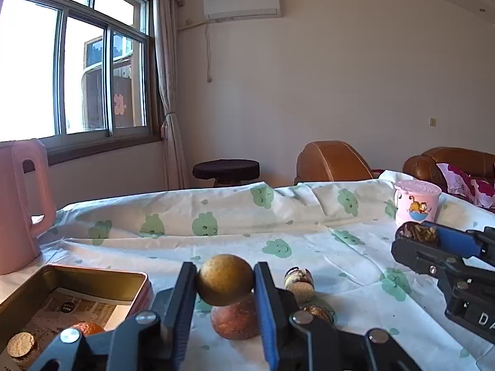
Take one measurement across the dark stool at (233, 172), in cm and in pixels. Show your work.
Actual size ≈ 57.9 cm
Opposite edges: (192, 174), (259, 171)
Size in the image = sqrt((259 - 192)^2 + (174 - 171)^2) = 67 px
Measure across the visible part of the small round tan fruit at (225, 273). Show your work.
Actual size ≈ 2.4 cm
Opposite edges: (225, 254), (225, 305)
Size in the image = 305 - 254 = 51 px
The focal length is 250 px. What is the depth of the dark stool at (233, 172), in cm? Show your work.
Depth = focal length * actual size / size in the image = 250 * 57.9 / 67 = 216.0 cm
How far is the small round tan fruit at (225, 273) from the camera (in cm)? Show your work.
Depth = focal length * actual size / size in the image = 250 * 2.4 / 51 = 11.8 cm
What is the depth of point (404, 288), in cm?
23.9
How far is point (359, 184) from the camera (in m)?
0.502
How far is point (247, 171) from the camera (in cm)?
216.2
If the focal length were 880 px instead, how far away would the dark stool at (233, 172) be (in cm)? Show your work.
Depth = focal length * actual size / size in the image = 880 * 57.9 / 67 = 760.5 cm
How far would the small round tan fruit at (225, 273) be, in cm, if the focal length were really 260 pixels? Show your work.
Depth = focal length * actual size / size in the image = 260 * 2.4 / 51 = 12.2 cm
